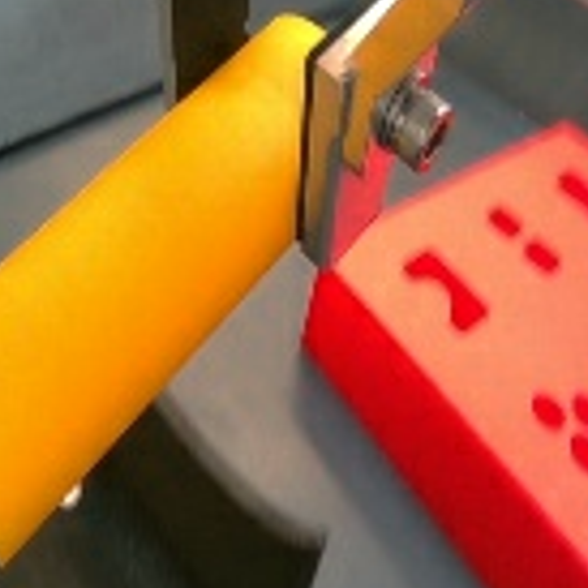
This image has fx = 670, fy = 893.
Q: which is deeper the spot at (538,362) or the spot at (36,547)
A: Between the spot at (538,362) and the spot at (36,547), the more distant from the lens is the spot at (538,362).
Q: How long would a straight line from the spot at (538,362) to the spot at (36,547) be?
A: The Euclidean distance from the spot at (538,362) to the spot at (36,547) measures 9.1 in.
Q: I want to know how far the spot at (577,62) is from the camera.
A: Seen from the camera, the spot at (577,62) lies at a depth of 21.3 in.
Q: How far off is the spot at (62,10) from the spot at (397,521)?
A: The spot at (62,10) lies at a distance from the spot at (397,521) of about 12.7 in.
